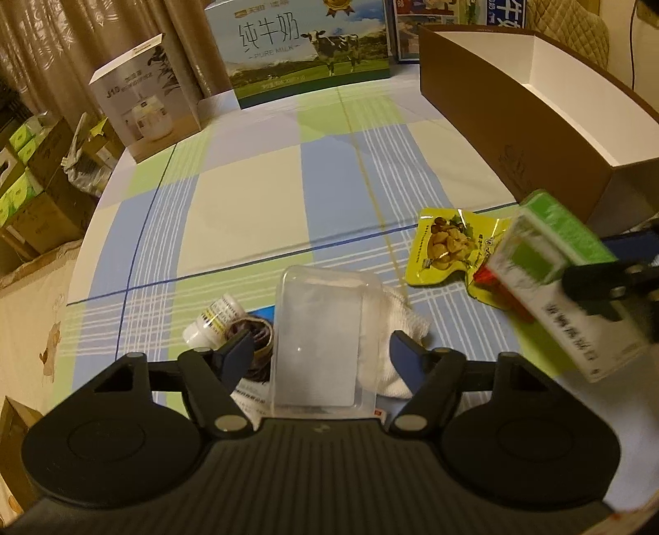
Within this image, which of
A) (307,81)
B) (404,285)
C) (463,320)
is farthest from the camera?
(307,81)

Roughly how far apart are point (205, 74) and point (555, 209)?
1.455m

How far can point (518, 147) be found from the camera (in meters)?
0.239

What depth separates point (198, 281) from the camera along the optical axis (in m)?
0.291

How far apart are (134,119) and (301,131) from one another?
28.2 centimetres

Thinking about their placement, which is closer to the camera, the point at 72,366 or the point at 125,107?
the point at 72,366

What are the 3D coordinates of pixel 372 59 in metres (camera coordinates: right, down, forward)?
(0.084, -0.342, 0.432)

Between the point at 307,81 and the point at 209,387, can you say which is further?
the point at 307,81

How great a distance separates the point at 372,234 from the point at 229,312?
15.0cm

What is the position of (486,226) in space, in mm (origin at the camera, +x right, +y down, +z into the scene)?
(145, -31, 242)

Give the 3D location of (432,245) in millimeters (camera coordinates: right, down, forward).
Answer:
(94, -14, 251)

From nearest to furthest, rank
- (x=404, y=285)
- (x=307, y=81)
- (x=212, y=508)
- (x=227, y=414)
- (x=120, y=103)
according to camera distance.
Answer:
(x=212, y=508), (x=227, y=414), (x=404, y=285), (x=120, y=103), (x=307, y=81)

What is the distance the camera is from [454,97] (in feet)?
1.067

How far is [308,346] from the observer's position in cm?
17.7

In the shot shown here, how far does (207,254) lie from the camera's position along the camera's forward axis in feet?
1.008

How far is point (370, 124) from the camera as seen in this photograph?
38.6 cm

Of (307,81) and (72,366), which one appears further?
(307,81)

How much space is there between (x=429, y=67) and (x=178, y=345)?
46.0cm

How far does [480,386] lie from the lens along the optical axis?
3.29 inches

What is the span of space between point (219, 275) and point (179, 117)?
1.046 feet

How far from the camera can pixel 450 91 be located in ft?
1.076

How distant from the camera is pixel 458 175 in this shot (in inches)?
12.08

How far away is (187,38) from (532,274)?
145.5cm
